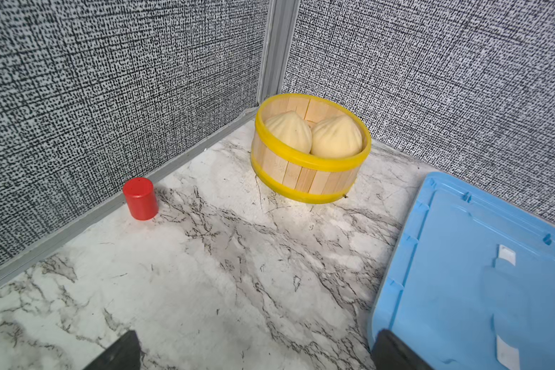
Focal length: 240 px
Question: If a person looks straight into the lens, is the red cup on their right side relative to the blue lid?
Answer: yes

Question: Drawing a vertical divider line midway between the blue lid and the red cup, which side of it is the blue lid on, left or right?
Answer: right

